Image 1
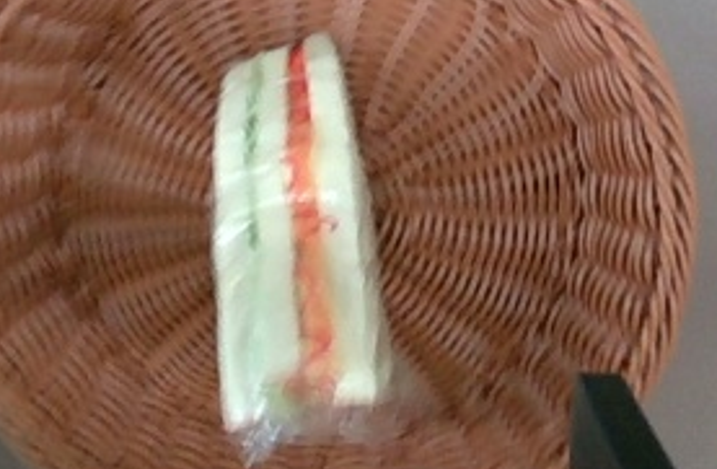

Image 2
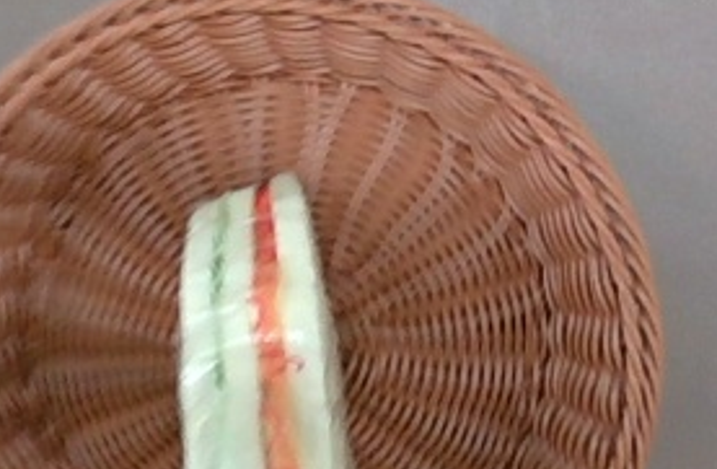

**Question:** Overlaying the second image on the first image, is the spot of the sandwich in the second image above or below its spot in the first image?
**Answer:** Below.

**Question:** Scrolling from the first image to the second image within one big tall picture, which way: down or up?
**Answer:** Up.

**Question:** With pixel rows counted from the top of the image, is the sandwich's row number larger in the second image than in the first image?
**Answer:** Yes.

